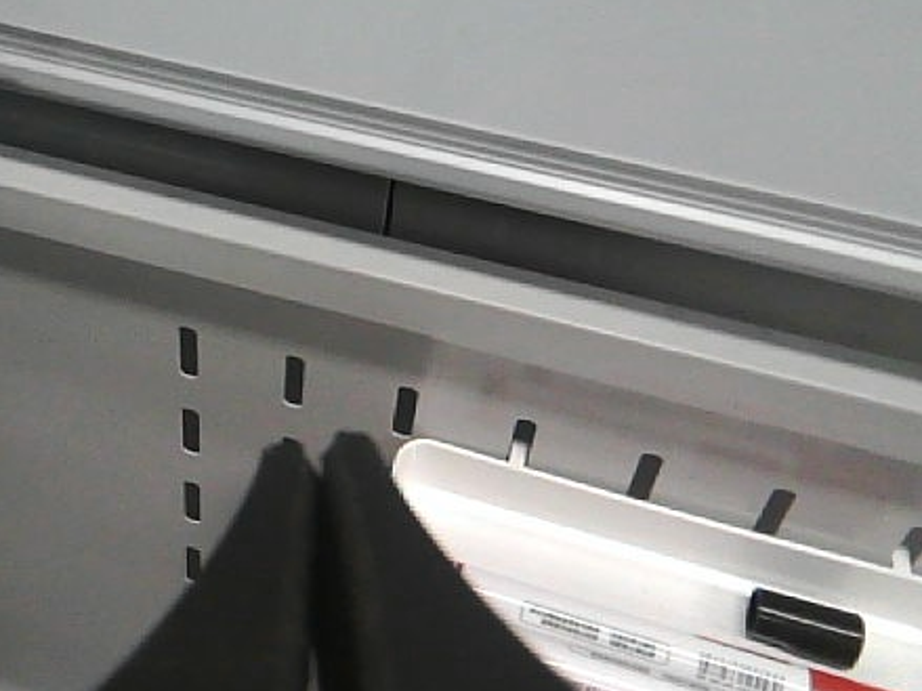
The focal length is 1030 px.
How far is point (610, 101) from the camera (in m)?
0.255
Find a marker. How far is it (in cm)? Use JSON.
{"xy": [700, 662], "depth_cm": 31.0}
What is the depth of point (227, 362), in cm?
36.2
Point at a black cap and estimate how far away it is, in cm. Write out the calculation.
Position in the image: (826, 635)
Endpoints: (797, 654), (811, 602)
Span in the image = √((811 − 797)² + (654 − 602)²) = 54 px
True span ≈ 1.7 cm
Distance = focal length × true span ÷ span in the image = 1030 × 1.7 ÷ 54 = 32.4 cm
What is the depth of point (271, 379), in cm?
36.0
